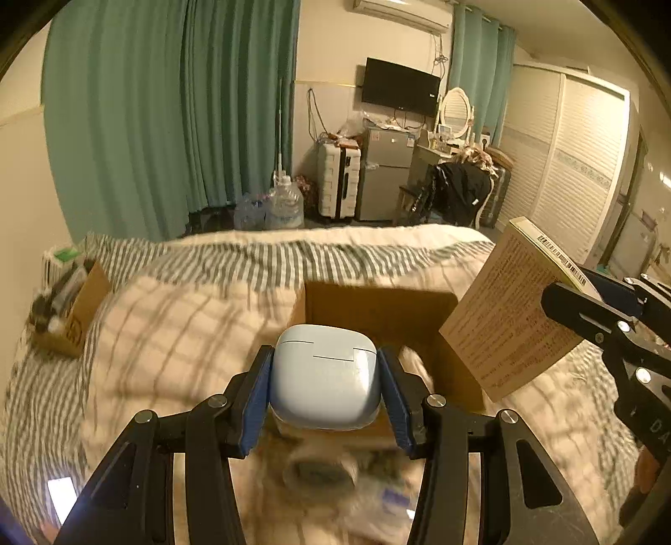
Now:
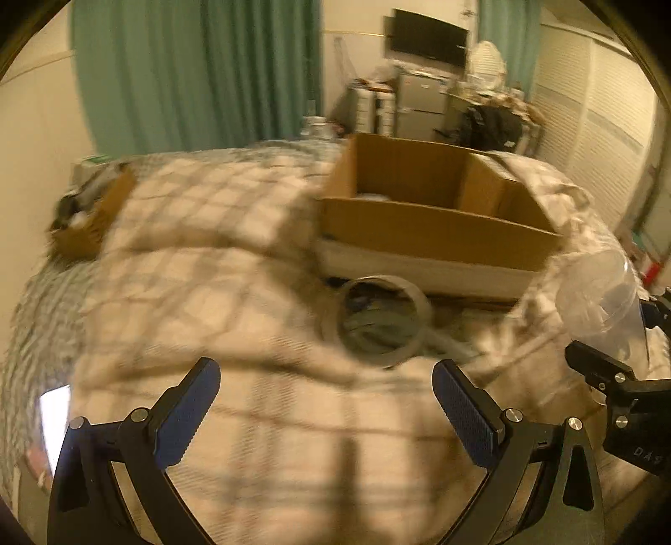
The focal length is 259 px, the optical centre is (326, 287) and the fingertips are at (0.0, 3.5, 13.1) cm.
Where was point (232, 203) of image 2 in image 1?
[195, 357]
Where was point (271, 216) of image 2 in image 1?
[230, 371]
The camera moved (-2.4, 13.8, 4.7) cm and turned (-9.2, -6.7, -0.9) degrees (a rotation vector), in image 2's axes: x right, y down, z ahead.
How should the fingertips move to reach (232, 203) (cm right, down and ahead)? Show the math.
In image 1: (195, 357)
Lens distortion: too large to triangulate
Depth by eye ≈ 27.9 cm
Right of the camera ≈ -11.1 cm
Down from the camera ≈ -9.9 cm
From the fingertips = (right, down, depth) - fingertips = (-11.1, -9.9, 27.9) - (0.0, 3.5, 13.1) = (-11.1, -13.4, 14.8) cm
Between the fingers? no
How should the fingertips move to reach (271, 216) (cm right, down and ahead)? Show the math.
In image 1: (230, 371)
Lens distortion: too large to triangulate
Depth by eye ≈ 28.8 cm
Right of the camera ≈ -6.4 cm
Down from the camera ≈ -8.2 cm
From the fingertips = (right, down, depth) - fingertips = (-6.4, -8.2, 28.8) - (0.0, 3.5, 13.1) = (-6.4, -11.7, 15.7) cm
Between the fingers? no
